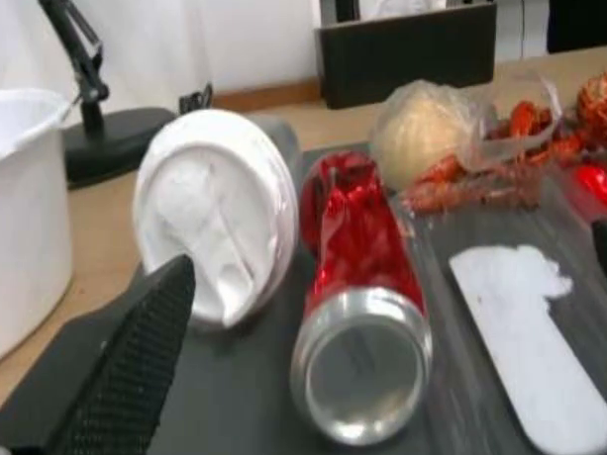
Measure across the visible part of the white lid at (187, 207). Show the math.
Actual size ≈ 7.5 cm
Edges: (136, 192), (279, 235)
Apparent size = √((279 − 136)² + (235 − 192)²) = 149 px
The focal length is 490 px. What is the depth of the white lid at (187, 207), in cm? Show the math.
Distance = focal length × actual size ÷ apparent size = 490 × 7.5 ÷ 149 = 24.7 cm
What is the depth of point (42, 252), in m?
0.292
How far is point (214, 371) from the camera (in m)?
0.245
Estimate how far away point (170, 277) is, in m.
0.109
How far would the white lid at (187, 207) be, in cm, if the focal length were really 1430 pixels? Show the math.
Distance = focal length × actual size ÷ apparent size = 1430 × 7.5 ÷ 149 = 72.0 cm
